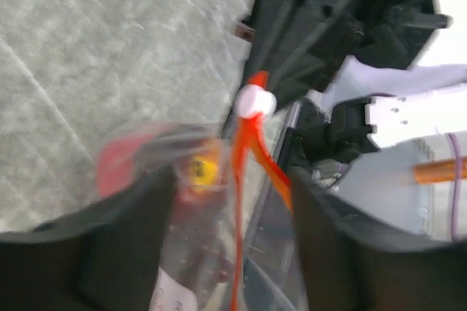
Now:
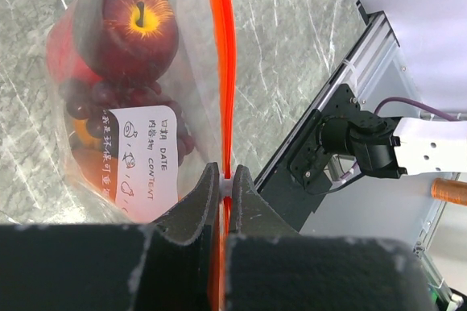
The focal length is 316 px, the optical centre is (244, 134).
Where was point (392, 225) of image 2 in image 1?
[394, 219]
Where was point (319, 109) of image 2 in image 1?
[292, 126]
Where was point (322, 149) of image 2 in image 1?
[307, 162]
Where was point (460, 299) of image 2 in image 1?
out of view
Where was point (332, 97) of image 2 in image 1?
[300, 113]
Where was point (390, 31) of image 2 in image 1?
hidden
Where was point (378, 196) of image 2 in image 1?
[372, 195]
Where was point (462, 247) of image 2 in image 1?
[463, 224]
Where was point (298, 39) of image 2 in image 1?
hidden
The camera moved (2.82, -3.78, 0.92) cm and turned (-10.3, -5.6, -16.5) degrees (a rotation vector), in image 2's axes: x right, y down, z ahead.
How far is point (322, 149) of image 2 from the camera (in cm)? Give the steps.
Same point in image 1: (307, 162)
Lens distortion: small
With the camera's turn undone = (307, 162) rotated by (10.3, 5.6, 16.5) degrees = (336, 127)
Disparity in y = 127 - 149 = -22 px
Pixels from centre = 127 - 134 = -7 px
Depth = (focal length * move down - pixels from centre * move ahead) / disparity = (316 * (-3.78) - (-7) * 0.92) / (-22) = (-1194.48 - (-6.44)) / (-22) = -1188.04 / (-22) = 54.0 cm
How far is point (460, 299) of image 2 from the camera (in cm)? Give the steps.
Same point in image 1: out of view, so can't triangulate
Depth ~ 86.1 cm
